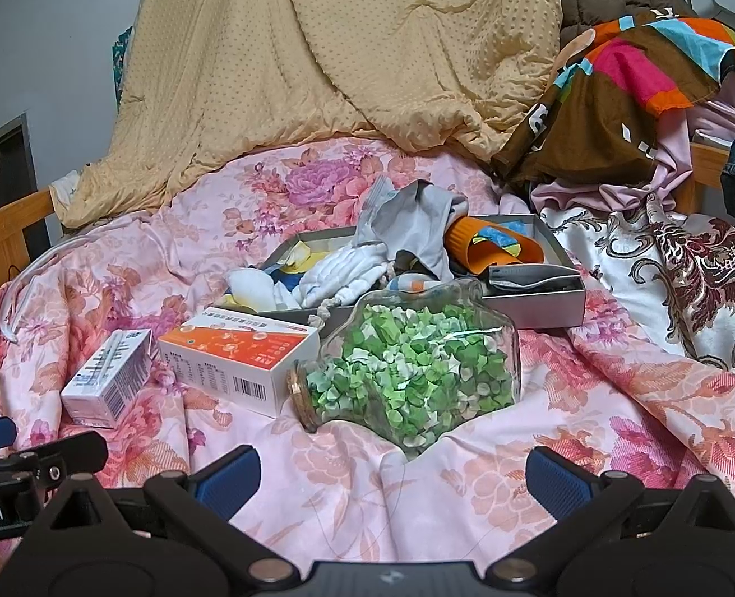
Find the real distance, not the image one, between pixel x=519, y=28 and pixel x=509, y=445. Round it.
About 77cm, straight-line.
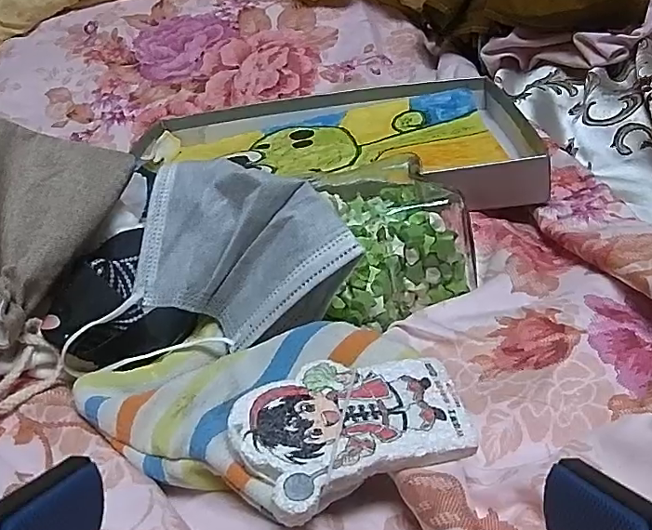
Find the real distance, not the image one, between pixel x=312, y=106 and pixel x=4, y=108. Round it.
About 37cm, straight-line.
